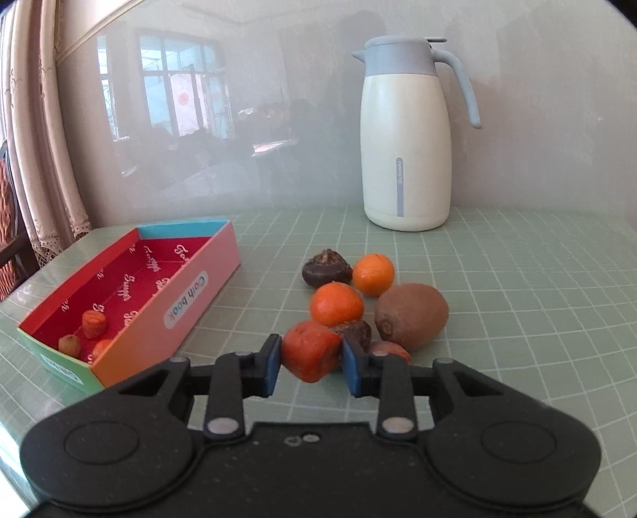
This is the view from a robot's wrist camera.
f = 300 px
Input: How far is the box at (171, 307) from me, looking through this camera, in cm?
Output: 22.7 centimeters.
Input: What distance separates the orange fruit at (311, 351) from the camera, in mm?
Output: 119 millimeters.
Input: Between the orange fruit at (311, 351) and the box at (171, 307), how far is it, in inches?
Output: 6.3 inches.
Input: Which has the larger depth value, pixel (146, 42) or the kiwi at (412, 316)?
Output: Pixel (146, 42).
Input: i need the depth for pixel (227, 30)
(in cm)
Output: 37.8 centimeters.
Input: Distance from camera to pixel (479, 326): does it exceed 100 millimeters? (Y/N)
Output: Y.
